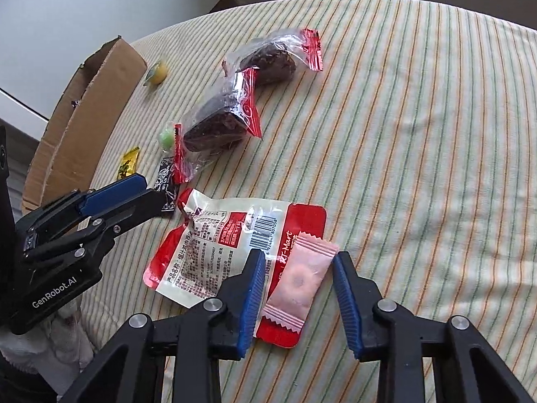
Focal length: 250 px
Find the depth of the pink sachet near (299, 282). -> Roughly 12.0 cm.
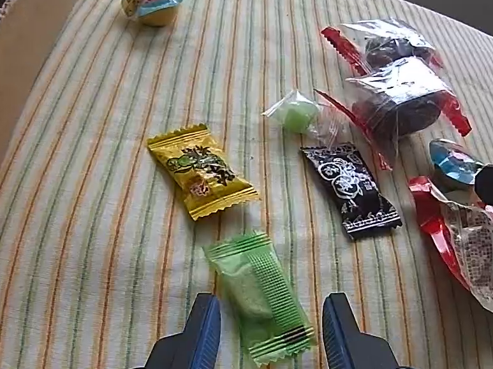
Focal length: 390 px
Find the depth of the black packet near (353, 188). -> Roughly 16.4 cm.
